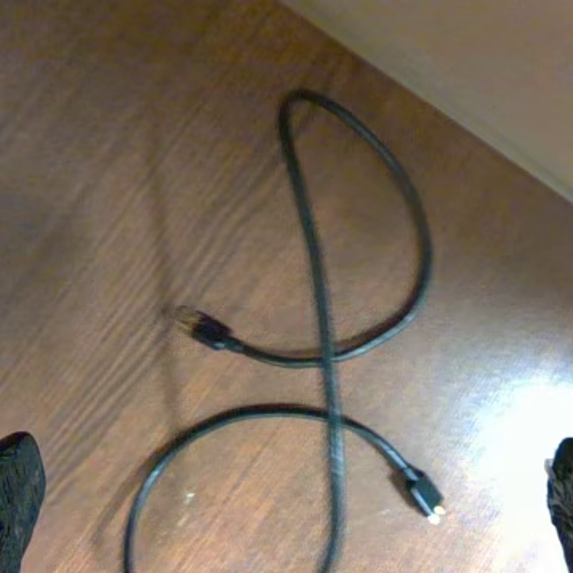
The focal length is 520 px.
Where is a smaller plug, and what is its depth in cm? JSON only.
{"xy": [422, 491], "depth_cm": 29.5}
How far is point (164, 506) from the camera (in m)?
0.294
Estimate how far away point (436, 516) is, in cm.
29.6
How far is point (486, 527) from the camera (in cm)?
29.7
